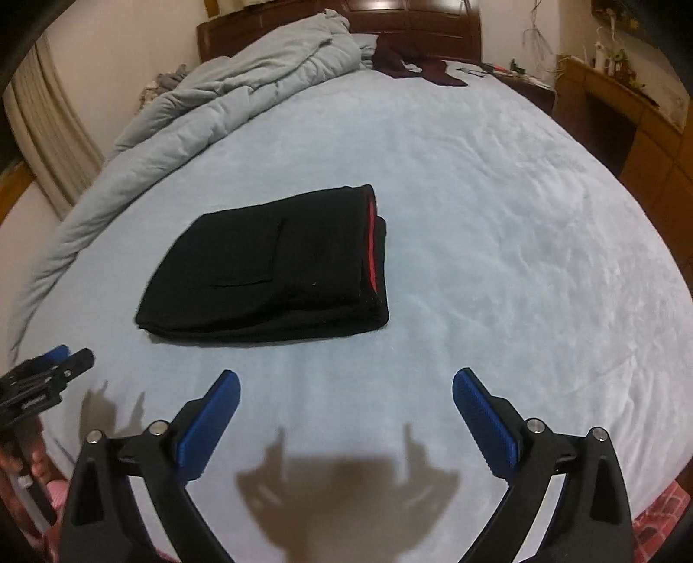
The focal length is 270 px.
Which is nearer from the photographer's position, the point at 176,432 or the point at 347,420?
the point at 176,432

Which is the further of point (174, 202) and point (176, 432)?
point (174, 202)

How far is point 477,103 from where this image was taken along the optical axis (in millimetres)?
566

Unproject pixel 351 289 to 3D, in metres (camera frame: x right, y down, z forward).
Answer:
(0.004, -0.002, 0.212)

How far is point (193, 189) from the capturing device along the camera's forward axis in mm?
496

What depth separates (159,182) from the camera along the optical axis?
57.4cm

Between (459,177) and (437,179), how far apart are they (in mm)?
38

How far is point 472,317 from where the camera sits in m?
0.242

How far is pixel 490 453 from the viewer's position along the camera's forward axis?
69mm

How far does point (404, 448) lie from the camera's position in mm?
188

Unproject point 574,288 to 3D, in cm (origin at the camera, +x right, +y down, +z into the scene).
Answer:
(27.4, -0.5, 23.3)

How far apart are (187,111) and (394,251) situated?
0.994 metres

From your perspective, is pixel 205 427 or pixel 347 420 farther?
pixel 347 420

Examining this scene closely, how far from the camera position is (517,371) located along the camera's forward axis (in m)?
0.202

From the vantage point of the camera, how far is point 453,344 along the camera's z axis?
231 millimetres

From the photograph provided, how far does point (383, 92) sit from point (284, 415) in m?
0.906

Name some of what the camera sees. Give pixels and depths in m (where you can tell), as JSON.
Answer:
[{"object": "pants", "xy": [269, 264], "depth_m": 0.239}, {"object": "dark wooden headboard", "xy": [412, 26]}]

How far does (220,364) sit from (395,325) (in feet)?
0.609
